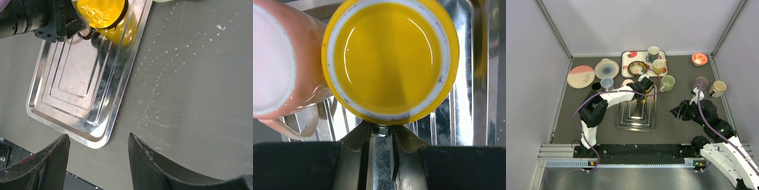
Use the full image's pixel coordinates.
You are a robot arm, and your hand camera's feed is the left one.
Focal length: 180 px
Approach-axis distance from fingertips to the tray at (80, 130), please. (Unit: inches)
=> Around 5.6 in to go.
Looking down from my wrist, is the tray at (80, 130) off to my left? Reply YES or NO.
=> YES.
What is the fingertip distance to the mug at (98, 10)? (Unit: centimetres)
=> 26.2 cm.
